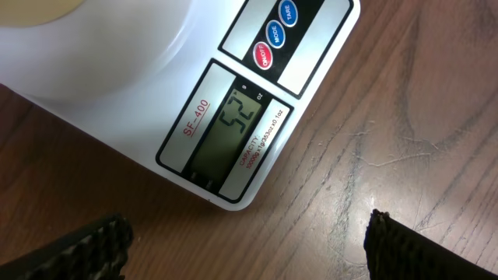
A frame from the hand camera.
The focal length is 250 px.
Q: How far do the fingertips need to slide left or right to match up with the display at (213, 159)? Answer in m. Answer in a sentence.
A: The lateral shift required before the jaws line up with the display at (213, 159) is 0.021 m left.
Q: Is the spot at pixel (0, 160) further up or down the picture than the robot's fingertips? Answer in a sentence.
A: The spot at pixel (0, 160) is further up in the picture.
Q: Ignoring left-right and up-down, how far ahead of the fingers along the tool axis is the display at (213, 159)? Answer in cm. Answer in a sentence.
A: The forward distance from the fingertips along the gripper's pointing direction to the display at (213, 159) is 5.7 cm.
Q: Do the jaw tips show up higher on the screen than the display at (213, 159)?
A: No.
